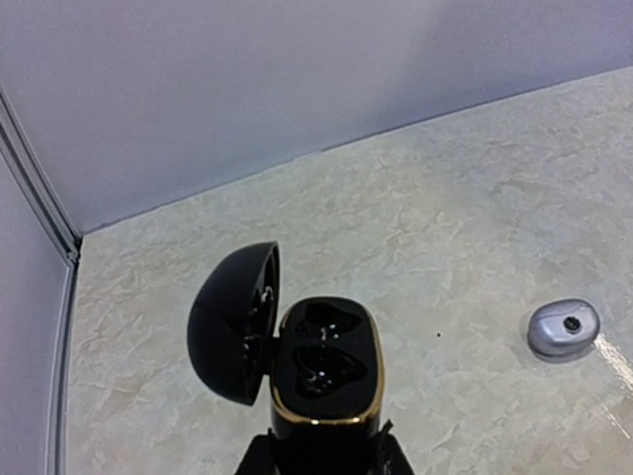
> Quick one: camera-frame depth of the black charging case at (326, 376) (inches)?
3.4 inches
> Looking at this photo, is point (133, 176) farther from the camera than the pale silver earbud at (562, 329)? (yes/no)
Yes
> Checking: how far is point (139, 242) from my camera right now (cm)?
55.1 centimetres
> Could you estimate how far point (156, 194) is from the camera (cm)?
62.0 centimetres
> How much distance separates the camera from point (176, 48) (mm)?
510 millimetres
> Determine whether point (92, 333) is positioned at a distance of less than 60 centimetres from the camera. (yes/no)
Yes
